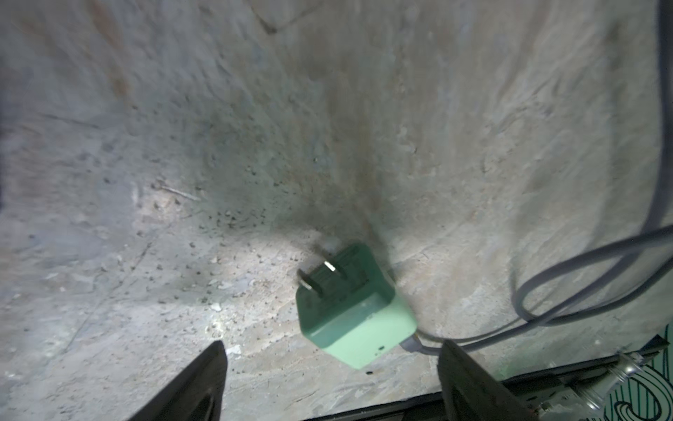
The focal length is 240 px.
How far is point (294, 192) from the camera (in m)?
0.09
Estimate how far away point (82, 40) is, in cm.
6.1
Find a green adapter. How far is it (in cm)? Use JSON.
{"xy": [355, 306], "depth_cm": 9.3}
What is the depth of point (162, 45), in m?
0.07
